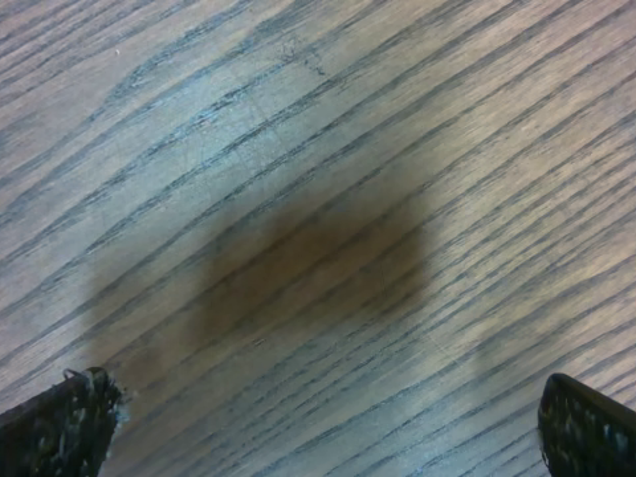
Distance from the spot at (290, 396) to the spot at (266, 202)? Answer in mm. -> 60mm
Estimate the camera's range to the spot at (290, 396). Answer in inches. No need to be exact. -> 5in
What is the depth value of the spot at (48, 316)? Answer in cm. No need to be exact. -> 12cm
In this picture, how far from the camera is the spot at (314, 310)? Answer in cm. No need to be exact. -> 13cm
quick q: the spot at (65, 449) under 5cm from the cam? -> no
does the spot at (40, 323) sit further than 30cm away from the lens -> no
